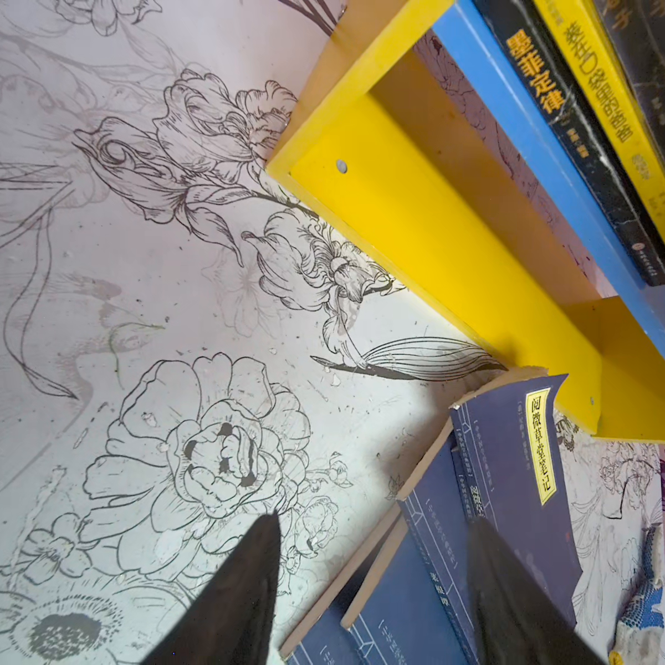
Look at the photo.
**Question:** Bucketing x into two bins where bin 0 is the right half, which does the yellow book at (576, 26) fall in, column 0 or column 1?
**Answer:** column 0

**Question:** A crop window is centered on the yellow book at (576, 26). To re-center it on the navy book at (398, 624), which way should it slide, right or left?
**Answer:** left

**Question:** If someone wrongly assumed the yellow book at (576, 26) and the navy book at (398, 624) were equally far from the camera, would they overestimate or underestimate how big the navy book at (398, 624) is compared with the yellow book at (576, 26)?
**Answer:** underestimate

**Question:** With scissors working up from the picture's bottom, which of the yellow book at (576, 26) or the navy book at (398, 624) do they reach first?
**Answer:** the navy book

